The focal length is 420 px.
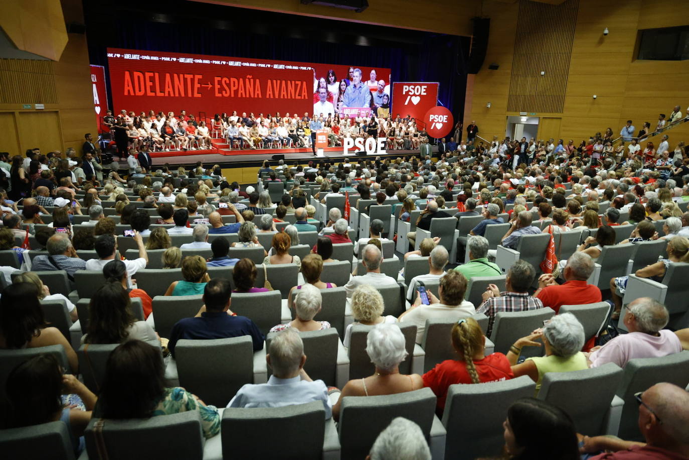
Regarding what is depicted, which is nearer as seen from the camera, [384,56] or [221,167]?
[221,167]

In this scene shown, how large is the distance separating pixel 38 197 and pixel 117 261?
4.86 meters

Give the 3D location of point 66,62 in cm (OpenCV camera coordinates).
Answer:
(-763, -459, 1164)

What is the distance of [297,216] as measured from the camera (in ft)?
18.3

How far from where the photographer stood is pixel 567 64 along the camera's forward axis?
622 inches

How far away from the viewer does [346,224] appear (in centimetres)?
484

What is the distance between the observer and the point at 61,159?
30.4 ft

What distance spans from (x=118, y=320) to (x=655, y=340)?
3108 millimetres

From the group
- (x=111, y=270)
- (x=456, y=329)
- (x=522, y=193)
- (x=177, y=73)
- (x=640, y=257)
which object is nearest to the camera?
(x=456, y=329)

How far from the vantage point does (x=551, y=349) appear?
7.52 ft

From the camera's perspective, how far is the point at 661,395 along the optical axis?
5.29 feet

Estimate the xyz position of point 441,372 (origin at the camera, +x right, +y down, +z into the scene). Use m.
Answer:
(0.50, 0.74, 2.21)

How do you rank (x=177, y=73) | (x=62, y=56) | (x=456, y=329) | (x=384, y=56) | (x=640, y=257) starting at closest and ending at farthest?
(x=456, y=329) → (x=640, y=257) → (x=62, y=56) → (x=177, y=73) → (x=384, y=56)

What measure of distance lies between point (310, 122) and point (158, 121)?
239 inches

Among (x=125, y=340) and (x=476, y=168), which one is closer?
(x=125, y=340)

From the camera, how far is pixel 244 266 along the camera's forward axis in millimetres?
3135

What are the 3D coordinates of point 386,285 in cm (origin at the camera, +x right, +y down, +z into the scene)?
(35, 46, 351)

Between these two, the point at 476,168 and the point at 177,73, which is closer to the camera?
the point at 476,168

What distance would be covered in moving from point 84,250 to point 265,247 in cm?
186

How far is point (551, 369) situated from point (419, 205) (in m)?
5.18

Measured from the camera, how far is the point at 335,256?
15.5 ft

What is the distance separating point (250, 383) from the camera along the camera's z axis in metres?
2.59

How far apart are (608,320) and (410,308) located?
7.95ft
